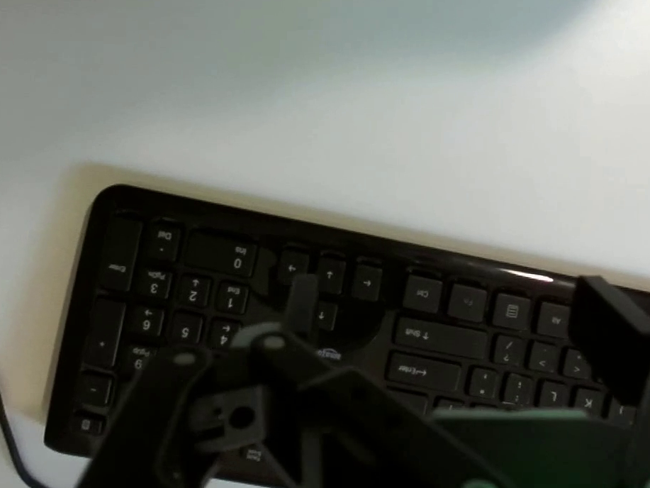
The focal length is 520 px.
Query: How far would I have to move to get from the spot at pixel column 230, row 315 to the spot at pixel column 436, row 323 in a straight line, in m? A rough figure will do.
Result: 0.10 metres
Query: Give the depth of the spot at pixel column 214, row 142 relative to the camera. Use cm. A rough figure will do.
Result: 27 centimetres
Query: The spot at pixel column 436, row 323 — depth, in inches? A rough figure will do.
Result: 10 inches
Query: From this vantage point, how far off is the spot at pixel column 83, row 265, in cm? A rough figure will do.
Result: 26 centimetres
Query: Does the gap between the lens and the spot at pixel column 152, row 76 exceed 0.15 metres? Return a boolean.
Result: True
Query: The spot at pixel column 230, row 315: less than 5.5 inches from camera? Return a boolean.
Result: False
